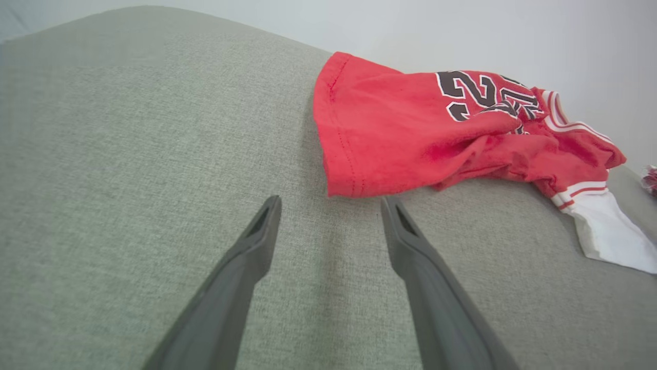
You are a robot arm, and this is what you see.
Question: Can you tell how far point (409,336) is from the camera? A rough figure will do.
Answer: 5 inches

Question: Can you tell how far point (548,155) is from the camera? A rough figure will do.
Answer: 9 inches

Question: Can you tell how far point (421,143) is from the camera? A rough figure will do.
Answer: 6 inches

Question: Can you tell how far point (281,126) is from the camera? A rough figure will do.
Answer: 8 inches

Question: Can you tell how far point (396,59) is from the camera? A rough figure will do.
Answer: 21 inches

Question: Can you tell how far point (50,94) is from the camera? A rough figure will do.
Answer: 6 inches

